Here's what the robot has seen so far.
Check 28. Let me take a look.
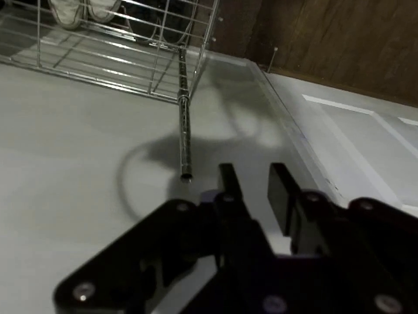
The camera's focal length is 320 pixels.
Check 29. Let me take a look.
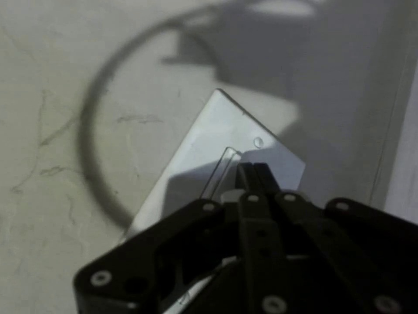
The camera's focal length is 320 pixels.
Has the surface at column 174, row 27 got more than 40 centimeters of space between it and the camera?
nope
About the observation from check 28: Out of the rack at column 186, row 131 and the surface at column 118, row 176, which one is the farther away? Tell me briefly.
the rack at column 186, row 131
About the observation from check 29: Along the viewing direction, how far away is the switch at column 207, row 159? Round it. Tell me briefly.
Depth: 19 centimeters.
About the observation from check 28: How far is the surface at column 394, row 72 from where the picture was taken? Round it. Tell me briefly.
It's 139 centimeters away.
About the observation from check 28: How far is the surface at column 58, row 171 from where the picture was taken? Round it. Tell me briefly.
47 centimeters, roughly.
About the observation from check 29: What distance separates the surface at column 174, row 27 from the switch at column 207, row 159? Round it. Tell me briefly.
Straight line: 8 centimeters.
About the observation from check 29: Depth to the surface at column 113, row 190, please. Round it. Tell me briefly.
About 17 centimeters from the camera.
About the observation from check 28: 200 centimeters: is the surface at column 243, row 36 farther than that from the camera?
nope
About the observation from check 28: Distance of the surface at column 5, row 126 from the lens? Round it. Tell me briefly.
Roughly 52 centimeters.
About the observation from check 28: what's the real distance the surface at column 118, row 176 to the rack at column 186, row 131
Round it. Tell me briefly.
Roughly 16 centimeters.
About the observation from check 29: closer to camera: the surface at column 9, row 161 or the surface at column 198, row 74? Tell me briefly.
The surface at column 9, row 161 is closer to the camera.
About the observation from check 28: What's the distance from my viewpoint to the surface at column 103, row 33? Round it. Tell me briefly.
Somewhere near 102 centimeters.
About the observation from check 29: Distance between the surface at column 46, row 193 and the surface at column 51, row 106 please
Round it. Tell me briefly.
Roughly 4 centimeters in a straight line.
